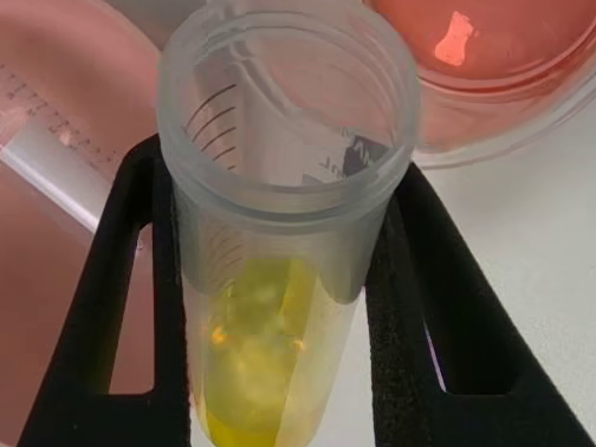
Q: how about point x=352, y=194, is it farther than 0.3 m from the camera
[A] Yes
[B] No
A: B
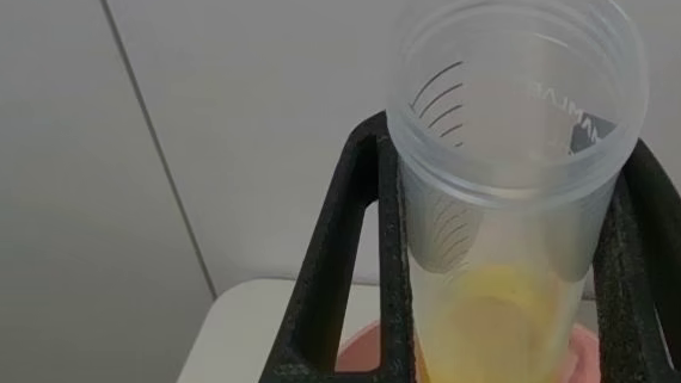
Q: how about point x=190, y=94, is it farther than 0.8 m from the camera
[A] Yes
[B] No
A: B
